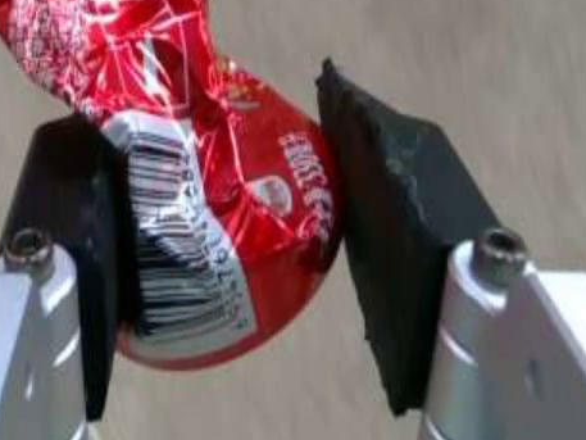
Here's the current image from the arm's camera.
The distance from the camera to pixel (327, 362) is 19.8 in.
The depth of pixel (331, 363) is 19.9 in.
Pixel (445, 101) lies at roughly 25.8 in from the camera.
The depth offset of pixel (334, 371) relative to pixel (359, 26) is -7.1 in.
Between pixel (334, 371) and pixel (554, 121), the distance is 12.9 in.
